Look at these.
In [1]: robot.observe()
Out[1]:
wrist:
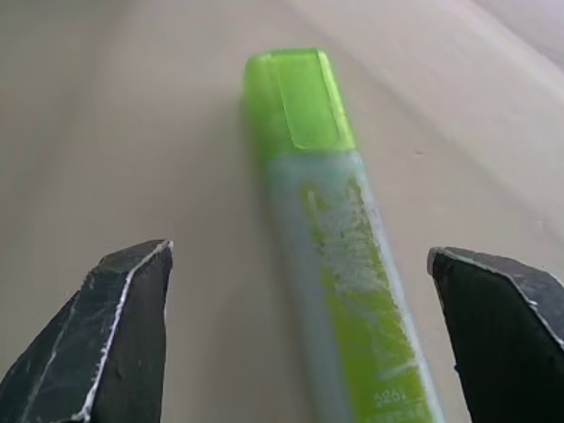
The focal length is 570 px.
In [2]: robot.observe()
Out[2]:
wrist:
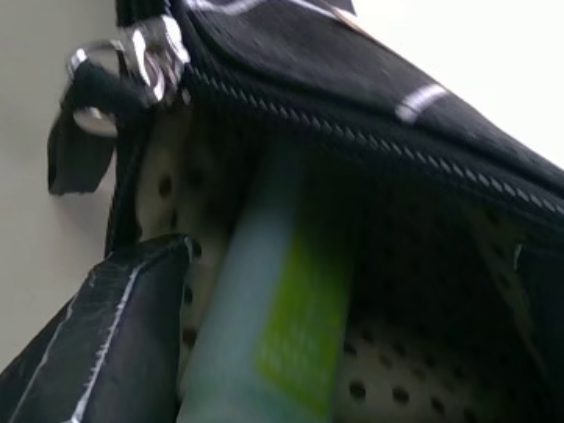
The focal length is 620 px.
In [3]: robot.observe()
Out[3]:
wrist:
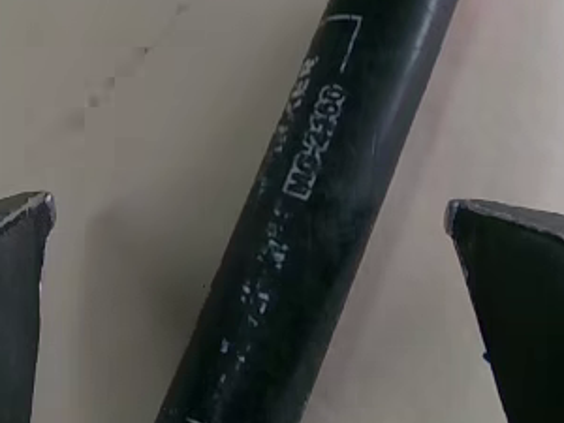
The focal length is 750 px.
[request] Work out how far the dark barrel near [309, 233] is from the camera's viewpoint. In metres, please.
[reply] The camera is separated from the dark barrel near [309, 233] by 0.10 meters.
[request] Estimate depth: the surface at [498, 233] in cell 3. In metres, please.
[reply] The distance from the camera to the surface at [498, 233] in cell 3 is 0.09 meters.
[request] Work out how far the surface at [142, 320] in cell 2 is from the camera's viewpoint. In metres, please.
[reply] Looking through the camera, the surface at [142, 320] in cell 2 is about 0.08 meters away.
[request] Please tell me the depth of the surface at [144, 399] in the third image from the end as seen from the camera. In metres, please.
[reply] The surface at [144, 399] in the third image from the end is at a depth of 0.07 meters.
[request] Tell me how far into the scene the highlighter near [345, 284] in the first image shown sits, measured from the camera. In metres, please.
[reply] Relative to the camera, the highlighter near [345, 284] in the first image shown sits at a depth of 0.12 meters.
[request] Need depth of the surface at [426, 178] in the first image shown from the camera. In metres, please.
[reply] Relative to the camera, the surface at [426, 178] in the first image shown sits at a depth of 0.15 meters.
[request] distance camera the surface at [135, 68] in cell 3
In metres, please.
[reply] The surface at [135, 68] in cell 3 has a depth from the camera of 0.12 meters.
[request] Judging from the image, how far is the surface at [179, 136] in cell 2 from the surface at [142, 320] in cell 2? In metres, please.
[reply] The straight-line distance between the surface at [179, 136] in cell 2 and the surface at [142, 320] in cell 2 is 0.04 meters.
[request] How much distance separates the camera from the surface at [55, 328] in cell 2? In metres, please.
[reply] The photo places the surface at [55, 328] in cell 2 at a depth of 0.07 meters.
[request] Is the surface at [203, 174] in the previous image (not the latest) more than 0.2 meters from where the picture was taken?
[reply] no
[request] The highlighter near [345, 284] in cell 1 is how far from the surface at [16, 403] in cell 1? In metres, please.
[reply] Straight-line distance, the surface at [16, 403] in cell 1 to the highlighter near [345, 284] in cell 1: 0.08 meters.
